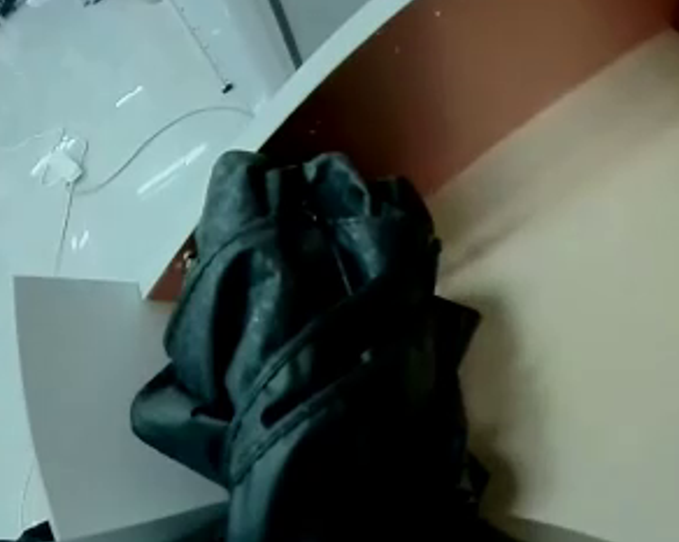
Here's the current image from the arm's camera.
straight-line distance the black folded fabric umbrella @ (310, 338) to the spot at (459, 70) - 4.5in
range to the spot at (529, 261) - 6.1in
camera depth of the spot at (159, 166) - 39.1in
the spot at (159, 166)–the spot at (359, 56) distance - 42.0in
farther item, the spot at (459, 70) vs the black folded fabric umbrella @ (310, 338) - the spot at (459, 70)
